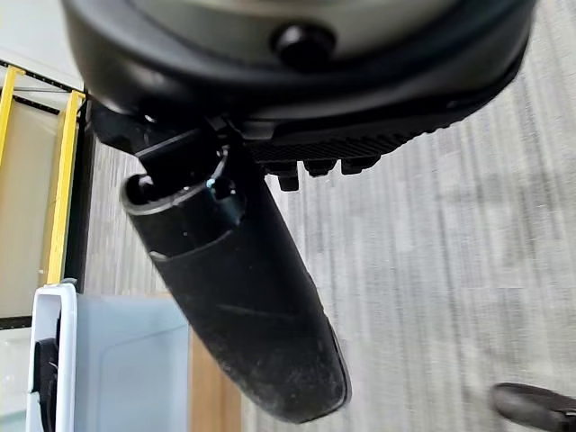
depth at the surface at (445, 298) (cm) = 53.0
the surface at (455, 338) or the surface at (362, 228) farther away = surface at (362, 228)
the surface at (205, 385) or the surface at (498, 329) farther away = surface at (205, 385)
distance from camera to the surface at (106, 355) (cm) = 53.0
